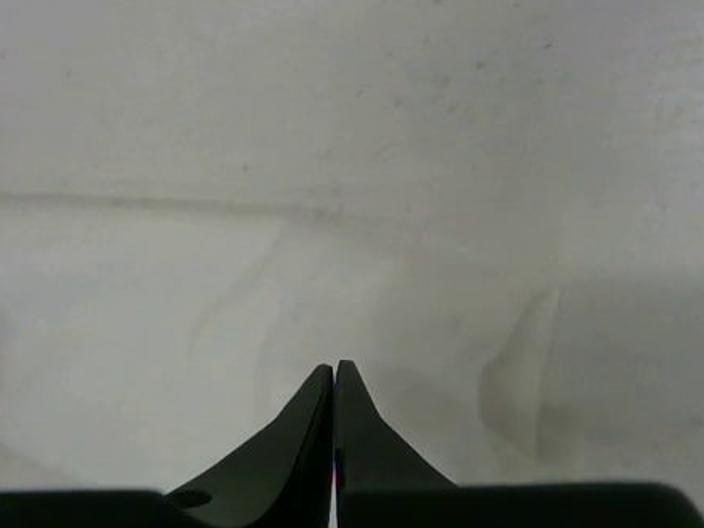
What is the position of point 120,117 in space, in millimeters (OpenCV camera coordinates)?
(-97, -62, 268)

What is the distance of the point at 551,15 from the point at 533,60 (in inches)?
0.48

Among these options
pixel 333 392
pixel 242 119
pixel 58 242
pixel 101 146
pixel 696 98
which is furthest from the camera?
pixel 58 242

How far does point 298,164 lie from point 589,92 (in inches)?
3.83

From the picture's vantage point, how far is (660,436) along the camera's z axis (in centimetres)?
16.2

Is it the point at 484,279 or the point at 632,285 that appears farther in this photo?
the point at 484,279

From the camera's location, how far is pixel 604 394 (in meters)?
0.17

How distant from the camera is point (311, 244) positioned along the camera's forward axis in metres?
0.22

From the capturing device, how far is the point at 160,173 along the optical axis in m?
0.26

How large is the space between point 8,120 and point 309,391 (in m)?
0.27

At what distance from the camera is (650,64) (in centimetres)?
16.0

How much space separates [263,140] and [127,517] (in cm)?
20.4

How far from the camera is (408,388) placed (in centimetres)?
20.1

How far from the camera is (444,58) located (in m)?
0.19

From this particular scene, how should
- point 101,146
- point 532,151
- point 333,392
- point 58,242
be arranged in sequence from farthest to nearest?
point 58,242 > point 101,146 > point 532,151 > point 333,392

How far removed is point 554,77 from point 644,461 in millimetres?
106

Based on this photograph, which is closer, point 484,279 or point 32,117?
point 484,279

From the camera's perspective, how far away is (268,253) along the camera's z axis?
0.23 metres

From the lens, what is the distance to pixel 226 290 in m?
0.24

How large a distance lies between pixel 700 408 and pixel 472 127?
0.320ft

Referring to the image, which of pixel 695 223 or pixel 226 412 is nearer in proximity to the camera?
pixel 695 223

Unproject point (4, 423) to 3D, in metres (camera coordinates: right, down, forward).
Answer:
(-0.188, 0.086, 0.335)

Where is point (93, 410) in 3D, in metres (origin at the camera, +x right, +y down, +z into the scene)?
(-0.120, 0.068, 0.289)
